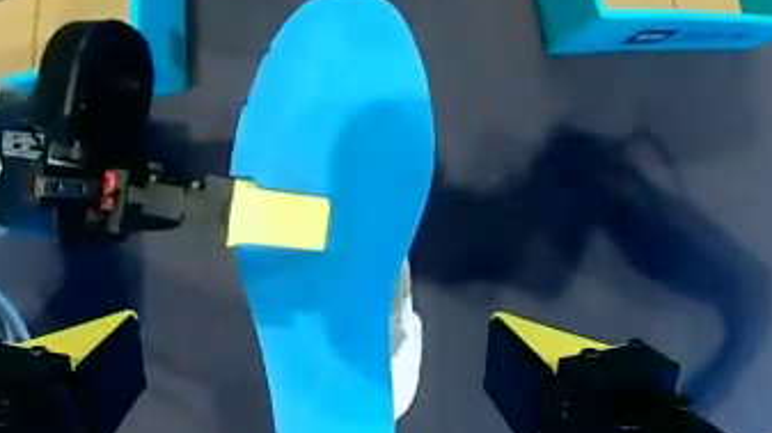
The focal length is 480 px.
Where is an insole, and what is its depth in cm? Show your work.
Pixel: (331, 156)
Edges: (231, 226), (408, 251)
Apparent size = √((408 - 231)² + (251 - 226)²) = 179 px
True size ≈ 7.3 cm
Distance from the camera = focal length · true size / apparent size = 480 · 7.3 / 179 = 19.6 cm
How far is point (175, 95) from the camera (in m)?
0.53
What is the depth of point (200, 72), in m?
0.53
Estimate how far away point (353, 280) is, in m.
0.20
